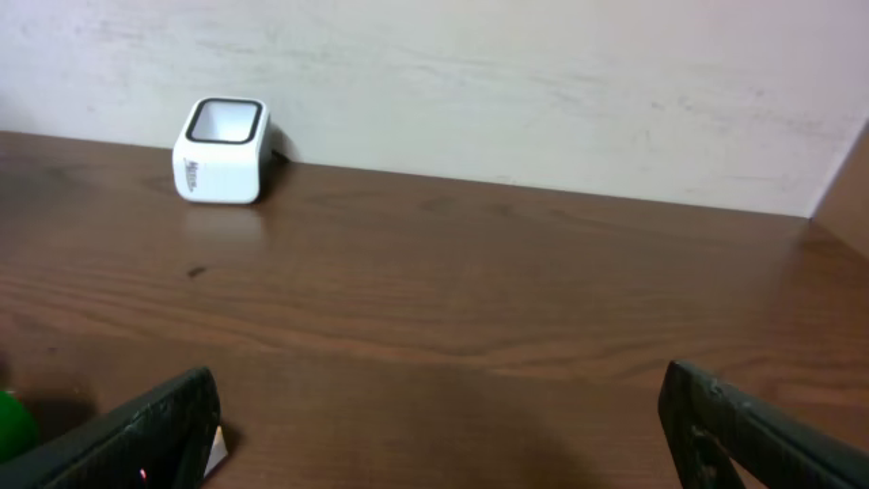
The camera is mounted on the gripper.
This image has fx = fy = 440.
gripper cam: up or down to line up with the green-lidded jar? To be aimed dead at the green-lidded jar, I should move in my camera view down.
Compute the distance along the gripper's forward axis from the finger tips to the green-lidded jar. The along-axis distance from the fingertips to the green-lidded jar works out to 8.3 centimeters.
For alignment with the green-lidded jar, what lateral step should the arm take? With respect to the gripper tips, the lateral displacement of the green-lidded jar is 19.8 centimeters to the left.
